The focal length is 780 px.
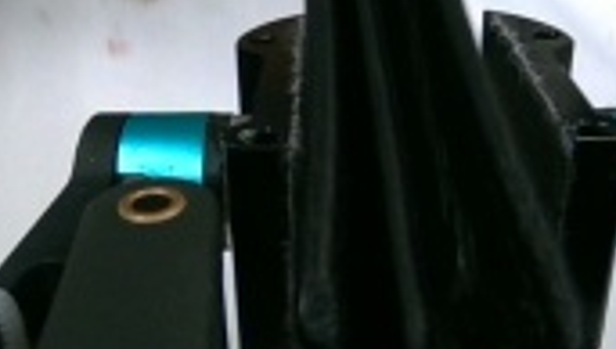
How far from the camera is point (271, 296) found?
3.79 inches

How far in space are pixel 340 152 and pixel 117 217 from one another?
23 mm

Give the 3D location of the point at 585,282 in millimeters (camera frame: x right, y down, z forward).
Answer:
(33, 13, 93)

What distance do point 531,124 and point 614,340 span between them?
185mm

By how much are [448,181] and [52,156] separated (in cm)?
28.6

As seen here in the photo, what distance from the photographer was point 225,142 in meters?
0.089

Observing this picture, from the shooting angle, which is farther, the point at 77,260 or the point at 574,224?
the point at 574,224

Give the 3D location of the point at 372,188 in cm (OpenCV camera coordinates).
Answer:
(0.7, 0.1, 7.9)

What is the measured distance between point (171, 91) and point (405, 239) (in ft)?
0.978

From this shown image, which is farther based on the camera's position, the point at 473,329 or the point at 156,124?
the point at 156,124

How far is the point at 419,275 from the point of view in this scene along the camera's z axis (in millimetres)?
75

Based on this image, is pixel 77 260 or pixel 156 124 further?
pixel 156 124

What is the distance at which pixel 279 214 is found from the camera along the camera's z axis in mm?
89

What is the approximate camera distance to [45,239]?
3.28 inches

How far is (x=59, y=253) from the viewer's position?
0.266ft

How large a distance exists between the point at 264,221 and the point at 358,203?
0.049ft

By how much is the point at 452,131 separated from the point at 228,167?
0.083 ft

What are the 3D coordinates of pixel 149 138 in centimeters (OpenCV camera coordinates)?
(-1.8, -0.4, 9.2)

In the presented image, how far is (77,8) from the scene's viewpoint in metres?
0.413

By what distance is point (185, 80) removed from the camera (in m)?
0.365

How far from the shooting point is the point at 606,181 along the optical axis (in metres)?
0.087
